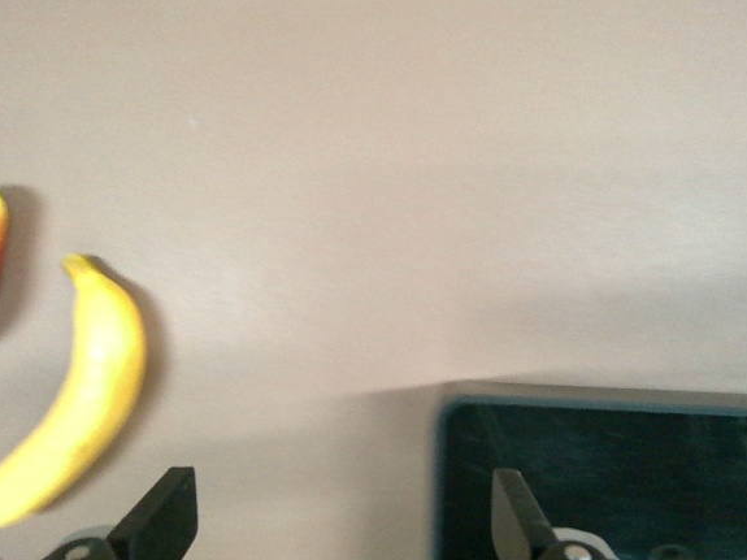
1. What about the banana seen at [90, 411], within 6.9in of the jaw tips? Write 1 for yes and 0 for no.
0
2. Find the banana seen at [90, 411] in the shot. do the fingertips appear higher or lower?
lower
